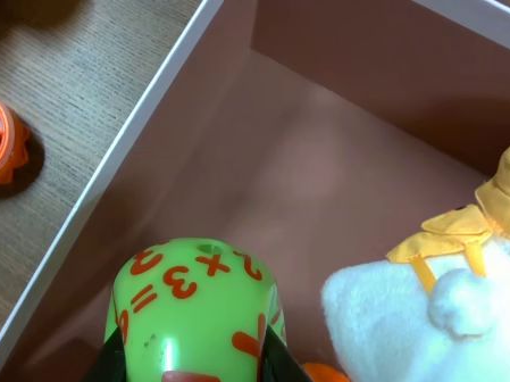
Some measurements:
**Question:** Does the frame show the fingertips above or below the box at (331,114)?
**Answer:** below

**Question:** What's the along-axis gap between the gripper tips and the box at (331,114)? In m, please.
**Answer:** 0.136

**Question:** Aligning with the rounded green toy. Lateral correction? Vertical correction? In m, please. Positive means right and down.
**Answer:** (-0.001, -0.020)

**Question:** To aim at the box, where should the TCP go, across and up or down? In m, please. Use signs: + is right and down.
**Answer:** (+0.071, -0.031)

